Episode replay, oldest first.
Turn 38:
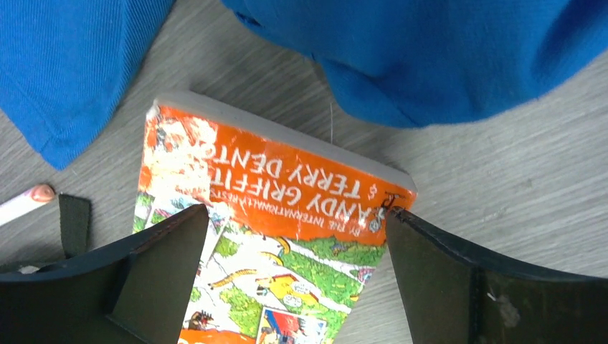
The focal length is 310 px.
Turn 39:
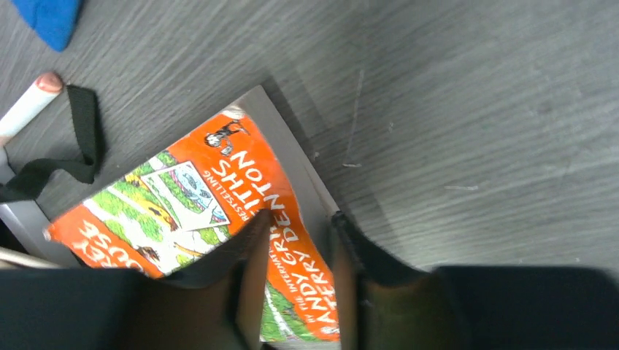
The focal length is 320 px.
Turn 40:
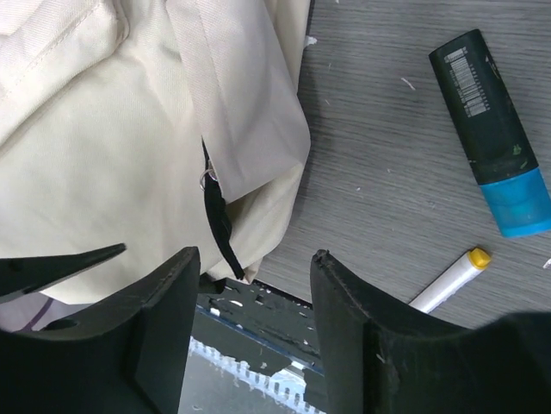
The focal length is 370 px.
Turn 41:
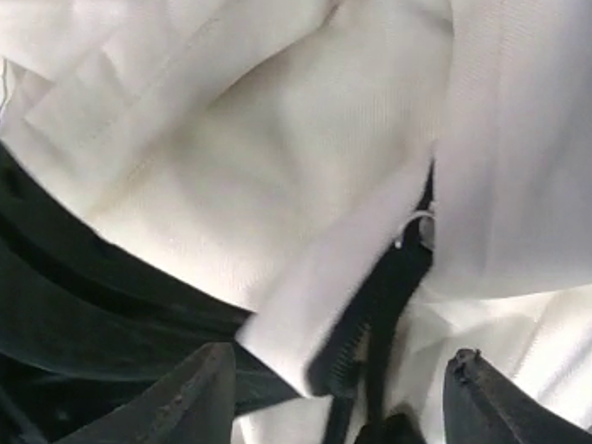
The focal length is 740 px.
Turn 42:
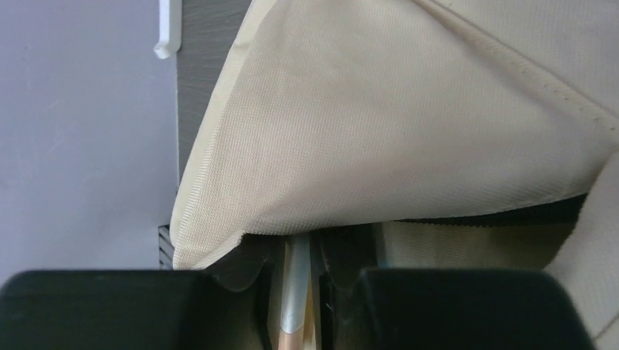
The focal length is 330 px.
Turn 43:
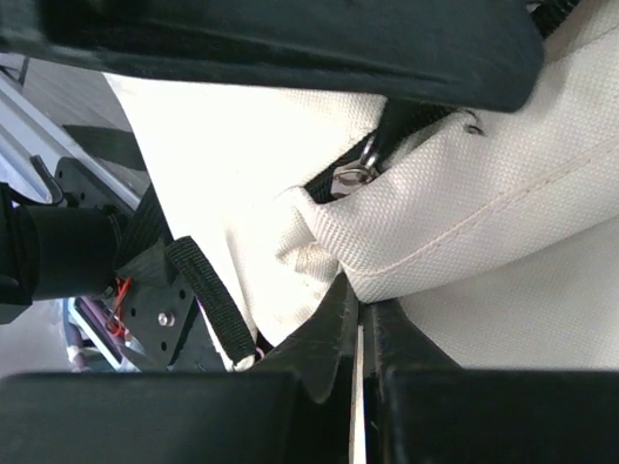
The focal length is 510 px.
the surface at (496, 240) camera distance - 12 cm
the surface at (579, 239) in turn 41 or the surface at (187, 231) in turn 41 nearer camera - the surface at (579, 239) in turn 41
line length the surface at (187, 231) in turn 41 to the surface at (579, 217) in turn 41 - 15 cm
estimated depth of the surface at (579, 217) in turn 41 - 18 cm
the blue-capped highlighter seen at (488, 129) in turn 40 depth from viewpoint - 19 cm
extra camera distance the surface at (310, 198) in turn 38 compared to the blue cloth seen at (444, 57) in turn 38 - 5 cm
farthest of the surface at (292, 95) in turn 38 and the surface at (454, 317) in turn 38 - the surface at (292, 95) in turn 38
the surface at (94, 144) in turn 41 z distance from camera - 27 cm
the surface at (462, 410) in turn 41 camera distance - 11 cm
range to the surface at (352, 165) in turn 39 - 15 cm
